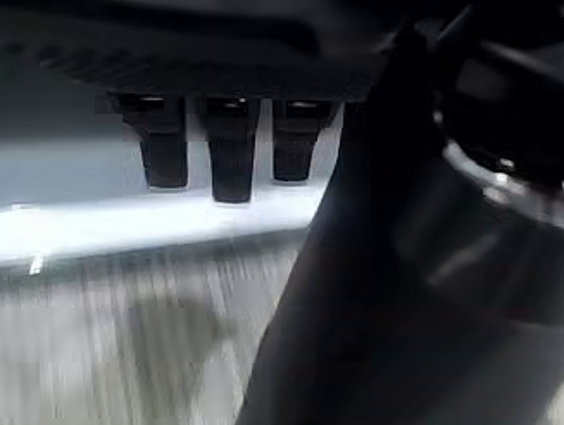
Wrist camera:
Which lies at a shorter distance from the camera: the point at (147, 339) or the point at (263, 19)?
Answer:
The point at (263, 19).
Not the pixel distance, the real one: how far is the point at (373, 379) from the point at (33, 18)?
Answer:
6.0 centimetres.
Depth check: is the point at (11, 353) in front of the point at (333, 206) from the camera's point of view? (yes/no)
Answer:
No.
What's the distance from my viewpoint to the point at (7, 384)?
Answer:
50.4 centimetres.
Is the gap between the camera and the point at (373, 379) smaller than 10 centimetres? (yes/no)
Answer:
Yes.
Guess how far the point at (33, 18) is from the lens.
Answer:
6.0 centimetres.
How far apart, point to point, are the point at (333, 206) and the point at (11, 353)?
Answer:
53.7 centimetres.
